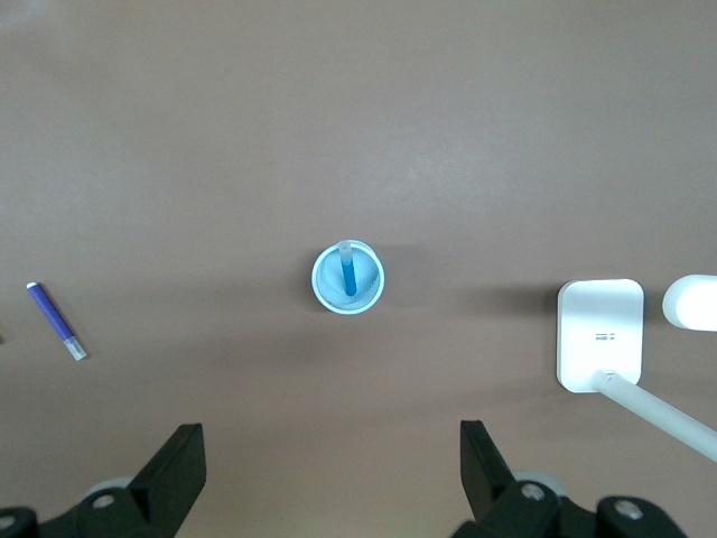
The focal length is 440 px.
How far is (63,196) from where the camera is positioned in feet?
2.048

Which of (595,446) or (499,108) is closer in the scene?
(499,108)

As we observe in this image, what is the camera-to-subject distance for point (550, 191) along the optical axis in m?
0.618

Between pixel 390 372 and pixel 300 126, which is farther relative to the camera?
pixel 390 372

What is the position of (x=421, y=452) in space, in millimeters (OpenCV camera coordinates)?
(94, 281, 669)

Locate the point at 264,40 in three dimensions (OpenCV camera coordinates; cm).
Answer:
(-13.3, -31.8, 59.6)

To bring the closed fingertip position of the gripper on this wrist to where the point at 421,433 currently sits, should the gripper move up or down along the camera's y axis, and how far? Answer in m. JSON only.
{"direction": "down", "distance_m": 0.190}

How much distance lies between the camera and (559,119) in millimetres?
606

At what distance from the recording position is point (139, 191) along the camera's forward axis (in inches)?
24.52

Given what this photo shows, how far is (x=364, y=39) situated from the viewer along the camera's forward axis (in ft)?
1.950

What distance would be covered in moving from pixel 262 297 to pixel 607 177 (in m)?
0.527

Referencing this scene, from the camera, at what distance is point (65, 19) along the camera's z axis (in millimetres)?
594

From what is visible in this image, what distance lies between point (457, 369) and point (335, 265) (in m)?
0.243

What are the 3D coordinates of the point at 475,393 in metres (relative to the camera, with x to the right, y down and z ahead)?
(0.174, 0.187, 0.656)

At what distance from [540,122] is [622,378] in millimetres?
376

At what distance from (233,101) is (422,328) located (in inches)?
16.70

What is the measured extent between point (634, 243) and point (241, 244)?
0.573 meters

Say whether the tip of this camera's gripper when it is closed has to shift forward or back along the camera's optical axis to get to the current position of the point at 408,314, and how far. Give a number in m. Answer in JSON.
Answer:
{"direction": "forward", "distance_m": 0.479}

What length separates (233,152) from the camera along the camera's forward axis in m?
0.615

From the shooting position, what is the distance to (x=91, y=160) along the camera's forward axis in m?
0.618

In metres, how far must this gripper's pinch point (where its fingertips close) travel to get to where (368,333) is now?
0.484

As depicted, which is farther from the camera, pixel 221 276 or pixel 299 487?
pixel 299 487

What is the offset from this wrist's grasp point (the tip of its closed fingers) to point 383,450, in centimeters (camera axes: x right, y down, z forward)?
(4.6, 21.8, 50.5)

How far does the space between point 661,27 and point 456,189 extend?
0.353 metres

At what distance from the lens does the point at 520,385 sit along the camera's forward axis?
654 millimetres
